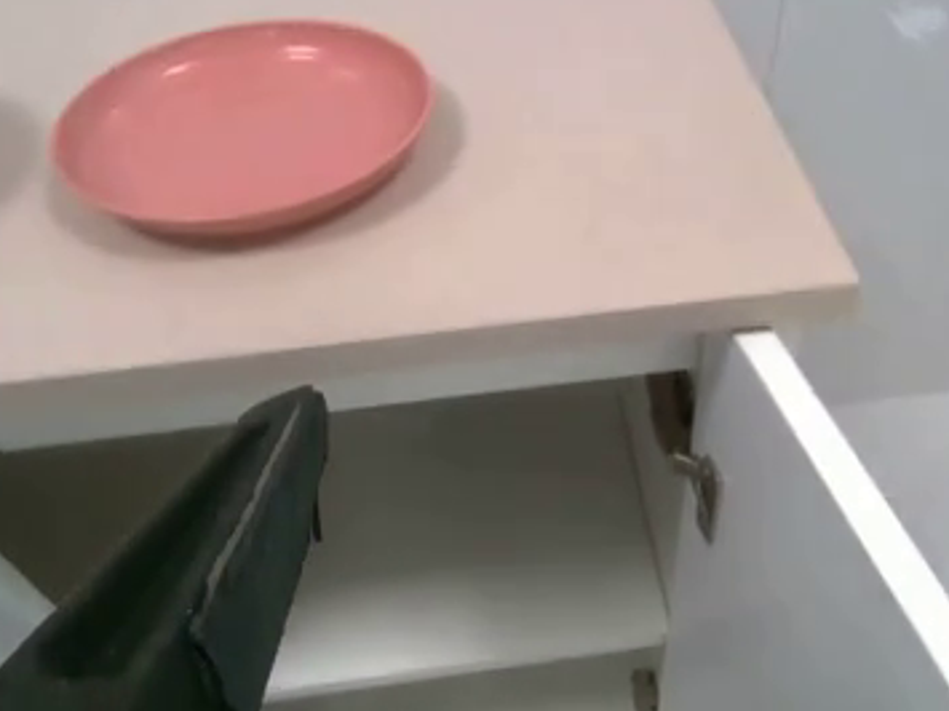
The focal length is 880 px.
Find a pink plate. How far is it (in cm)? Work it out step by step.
Location: (255, 121)
Opposite edges: (61, 175), (429, 83)
Size in the image = √((429 - 61)² + (175 - 83)²) = 379 px
Actual size ≈ 16.9 cm
Distance = focal length × actual size / size in the image = 880 × 16.9 / 379 = 39.2 cm
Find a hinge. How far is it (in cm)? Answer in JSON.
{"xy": [683, 380], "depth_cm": 45.9}
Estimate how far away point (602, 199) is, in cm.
39.1
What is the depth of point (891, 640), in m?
0.306
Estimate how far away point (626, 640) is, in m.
0.649
